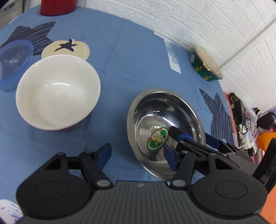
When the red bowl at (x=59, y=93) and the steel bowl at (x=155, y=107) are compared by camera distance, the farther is the steel bowl.
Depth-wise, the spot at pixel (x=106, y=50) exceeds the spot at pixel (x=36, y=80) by 138 mm.
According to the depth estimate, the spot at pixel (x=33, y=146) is 125 mm from the camera.
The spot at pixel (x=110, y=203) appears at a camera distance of 45 mm.
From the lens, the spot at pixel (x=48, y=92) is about 150 mm away.
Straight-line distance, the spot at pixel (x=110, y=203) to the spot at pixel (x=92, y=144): 136 mm.
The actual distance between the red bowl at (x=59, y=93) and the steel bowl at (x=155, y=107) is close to 160 mm.
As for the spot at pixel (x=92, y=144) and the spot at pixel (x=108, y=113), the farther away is the spot at pixel (x=108, y=113).
